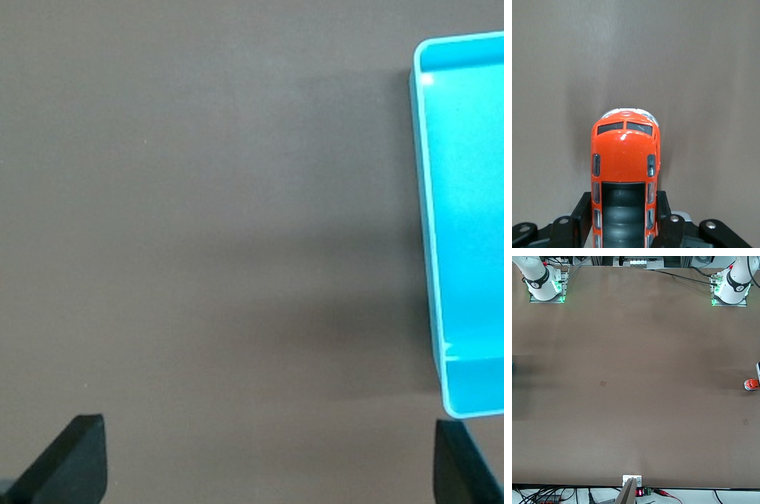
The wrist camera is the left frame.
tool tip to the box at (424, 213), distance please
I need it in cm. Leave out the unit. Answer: 35
